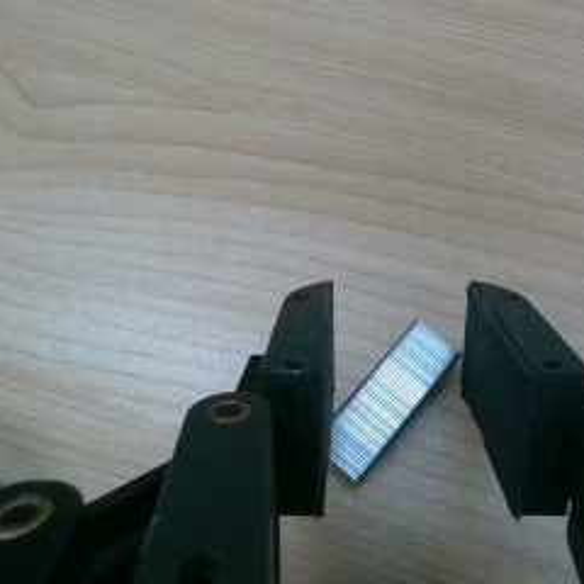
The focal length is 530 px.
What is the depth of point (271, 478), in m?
0.057
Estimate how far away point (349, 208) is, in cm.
13.9
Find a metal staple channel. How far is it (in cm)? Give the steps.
Pixel: (410, 371)
Opposite edges: (336, 462), (437, 337)
Size in the image = sqrt((437 - 336)^2 + (462 - 337)^2) = 161 px
Real size ≈ 3.3 cm
Distance from the camera = focal length * real size / size in the image = 530 * 3.3 / 161 = 10.9 cm
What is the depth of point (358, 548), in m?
0.107
